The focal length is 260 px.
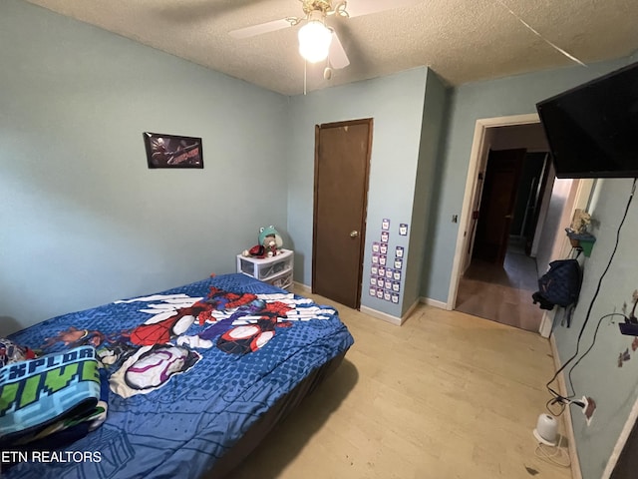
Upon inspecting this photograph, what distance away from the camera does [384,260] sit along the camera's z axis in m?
2.65

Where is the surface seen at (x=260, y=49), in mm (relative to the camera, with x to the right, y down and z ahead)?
(-445, -1451, 1961)

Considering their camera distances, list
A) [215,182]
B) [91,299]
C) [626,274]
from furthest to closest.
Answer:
[215,182], [91,299], [626,274]

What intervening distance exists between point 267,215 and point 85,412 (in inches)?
92.4

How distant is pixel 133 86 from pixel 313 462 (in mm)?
2757

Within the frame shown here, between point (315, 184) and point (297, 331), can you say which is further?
point (315, 184)

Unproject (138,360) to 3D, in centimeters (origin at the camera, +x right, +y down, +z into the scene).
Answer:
(-95, 63, 135)

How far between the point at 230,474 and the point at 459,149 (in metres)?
3.16

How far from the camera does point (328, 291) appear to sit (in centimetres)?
318

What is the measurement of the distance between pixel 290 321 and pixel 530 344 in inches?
90.4

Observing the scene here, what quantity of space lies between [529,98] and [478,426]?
2.62m

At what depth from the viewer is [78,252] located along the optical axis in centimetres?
183

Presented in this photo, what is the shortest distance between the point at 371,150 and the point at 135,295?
8.20 feet

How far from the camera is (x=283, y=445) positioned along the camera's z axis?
1.44m

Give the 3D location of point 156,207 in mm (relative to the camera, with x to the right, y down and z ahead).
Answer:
(-1380, -274, 2174)

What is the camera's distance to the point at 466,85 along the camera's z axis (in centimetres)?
253

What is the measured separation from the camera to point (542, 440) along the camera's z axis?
148cm

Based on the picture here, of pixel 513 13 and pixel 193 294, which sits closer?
pixel 513 13

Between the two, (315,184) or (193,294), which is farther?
(315,184)

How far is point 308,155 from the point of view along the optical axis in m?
3.03

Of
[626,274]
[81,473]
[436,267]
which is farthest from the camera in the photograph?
[436,267]

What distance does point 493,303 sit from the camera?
124 inches

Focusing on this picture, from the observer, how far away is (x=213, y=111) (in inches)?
94.9
